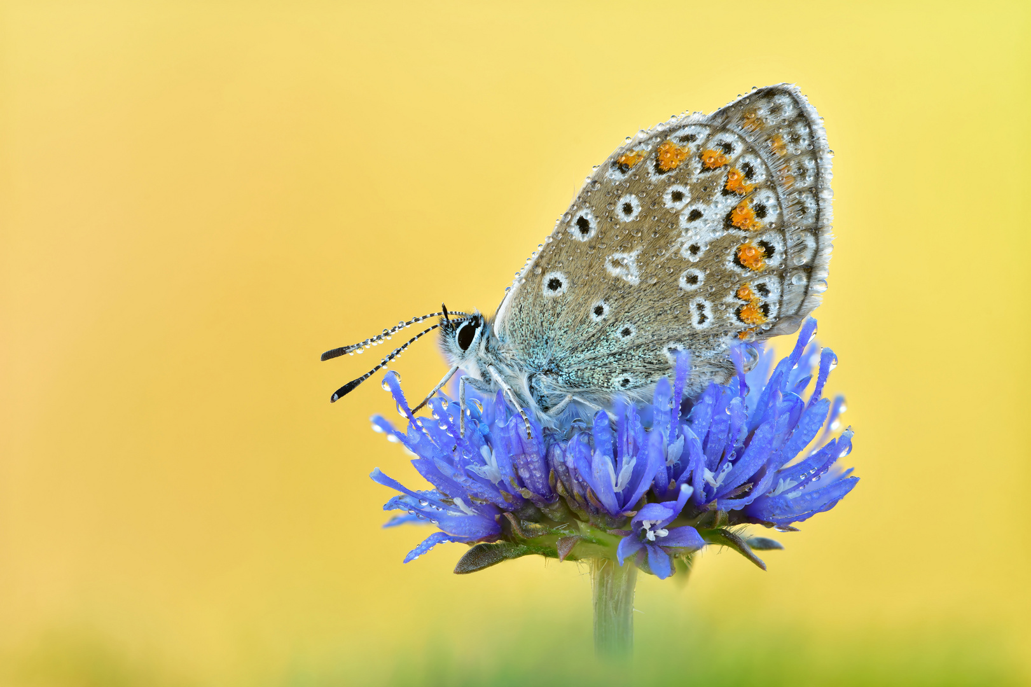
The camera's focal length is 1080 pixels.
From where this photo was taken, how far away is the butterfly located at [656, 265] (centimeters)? Its depth is about 5.1cm.
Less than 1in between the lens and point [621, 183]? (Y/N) N
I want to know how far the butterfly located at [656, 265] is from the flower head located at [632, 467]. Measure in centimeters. About 1.0cm apart.
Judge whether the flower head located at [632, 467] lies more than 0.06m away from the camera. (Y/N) N
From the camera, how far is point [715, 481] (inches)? It's 1.8in away.
